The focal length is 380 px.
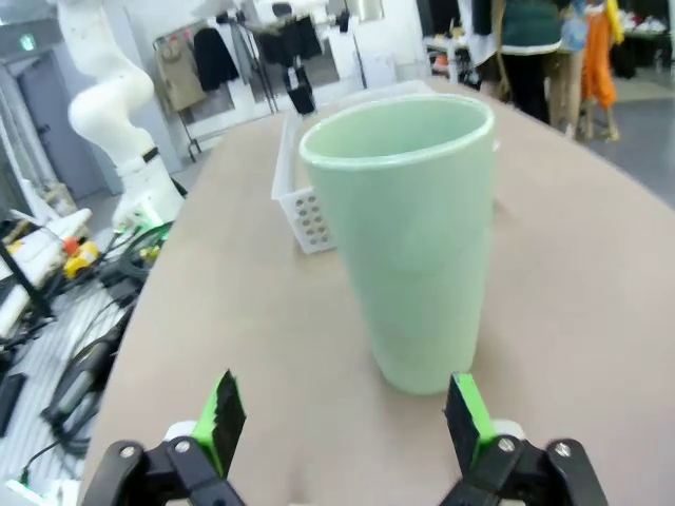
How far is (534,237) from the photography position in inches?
12.62

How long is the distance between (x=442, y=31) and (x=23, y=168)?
436.3 centimetres

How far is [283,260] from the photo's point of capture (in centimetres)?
38.6

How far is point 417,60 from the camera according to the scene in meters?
3.695

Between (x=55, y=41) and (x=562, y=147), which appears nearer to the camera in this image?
(x=562, y=147)

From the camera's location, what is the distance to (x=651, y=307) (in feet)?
0.734

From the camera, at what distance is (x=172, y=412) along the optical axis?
261 millimetres

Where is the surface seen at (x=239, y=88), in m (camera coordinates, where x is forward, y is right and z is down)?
(3.656, -1.039, -1.879)

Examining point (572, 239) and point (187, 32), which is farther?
point (187, 32)

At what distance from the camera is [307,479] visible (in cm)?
20.2

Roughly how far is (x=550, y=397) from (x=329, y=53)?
411.2 centimetres

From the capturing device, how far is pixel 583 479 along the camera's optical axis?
0.069m

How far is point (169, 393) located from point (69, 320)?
0.589m

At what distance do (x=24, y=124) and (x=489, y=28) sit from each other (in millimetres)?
4734

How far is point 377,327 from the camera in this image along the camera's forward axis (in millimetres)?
202

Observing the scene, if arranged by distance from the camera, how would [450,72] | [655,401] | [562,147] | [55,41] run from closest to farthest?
[655,401], [562,147], [450,72], [55,41]

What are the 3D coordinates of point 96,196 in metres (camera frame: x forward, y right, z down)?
(4.158, -3.080, -0.890)

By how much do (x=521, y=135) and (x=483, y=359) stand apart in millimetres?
403

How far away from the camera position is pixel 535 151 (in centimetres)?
45.3

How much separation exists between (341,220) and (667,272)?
29.3 cm

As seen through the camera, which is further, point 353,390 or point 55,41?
point 55,41

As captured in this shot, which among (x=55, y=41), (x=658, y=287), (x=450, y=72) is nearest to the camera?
(x=658, y=287)

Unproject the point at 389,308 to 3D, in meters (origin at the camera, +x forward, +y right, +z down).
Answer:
(0.182, 0.024, 0.020)
